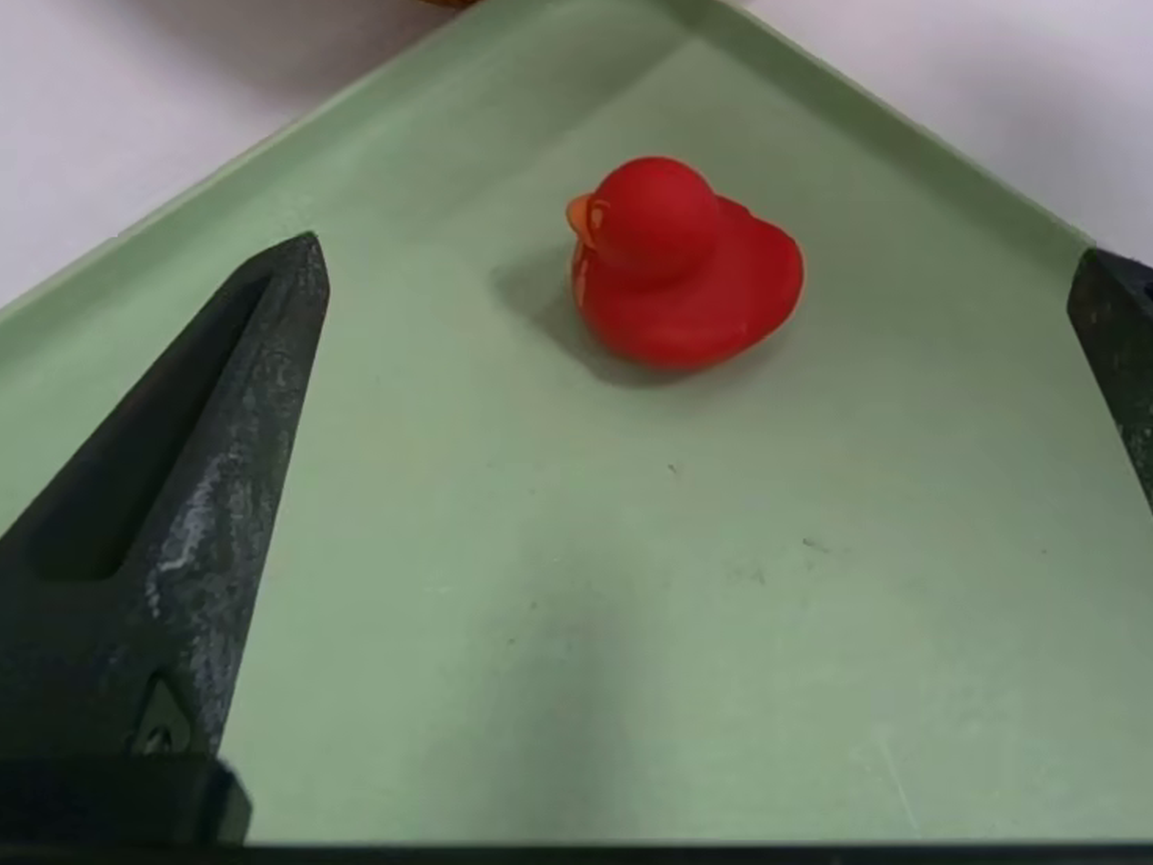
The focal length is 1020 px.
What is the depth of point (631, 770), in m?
0.18
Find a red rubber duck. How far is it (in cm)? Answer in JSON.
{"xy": [686, 270], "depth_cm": 21.1}
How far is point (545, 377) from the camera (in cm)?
22.7
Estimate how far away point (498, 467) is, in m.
0.21
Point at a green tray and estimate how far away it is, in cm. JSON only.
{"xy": [763, 600], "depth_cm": 20.4}
